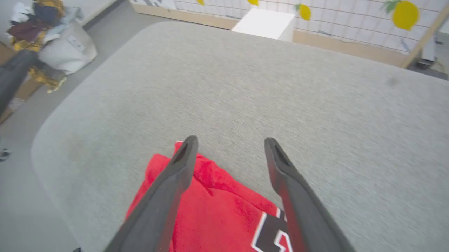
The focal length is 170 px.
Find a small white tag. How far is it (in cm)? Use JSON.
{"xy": [72, 39], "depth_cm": 112.2}
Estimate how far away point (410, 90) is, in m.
0.228
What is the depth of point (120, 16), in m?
1.594
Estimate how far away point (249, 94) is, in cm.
27.7
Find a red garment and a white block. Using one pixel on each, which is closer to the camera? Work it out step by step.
Red garment: at (225, 223), depth ~ 17.7 cm
White block: at (267, 23), depth ~ 74.7 cm
Depths: 17.7 < 74.7
Closer to the camera: red garment
